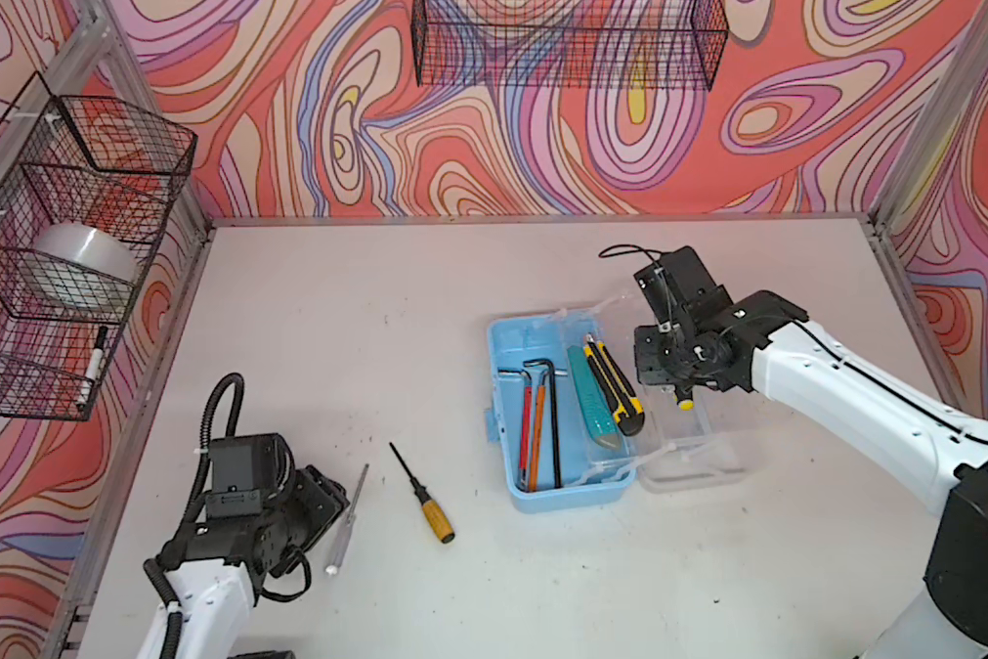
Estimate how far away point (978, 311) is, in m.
1.028
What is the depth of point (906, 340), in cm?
108.5
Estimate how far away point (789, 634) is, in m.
0.823
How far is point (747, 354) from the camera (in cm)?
60.0
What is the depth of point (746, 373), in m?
0.611
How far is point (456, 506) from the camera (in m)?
0.905
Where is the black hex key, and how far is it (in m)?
(556, 426), 0.976 m
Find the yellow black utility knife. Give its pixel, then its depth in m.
(627, 408), 0.900 m
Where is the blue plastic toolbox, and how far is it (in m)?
(565, 422), 0.995 m
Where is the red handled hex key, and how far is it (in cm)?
(526, 407), 100.9 cm
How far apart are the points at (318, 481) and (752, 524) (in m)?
0.539
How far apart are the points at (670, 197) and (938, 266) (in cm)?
43.4
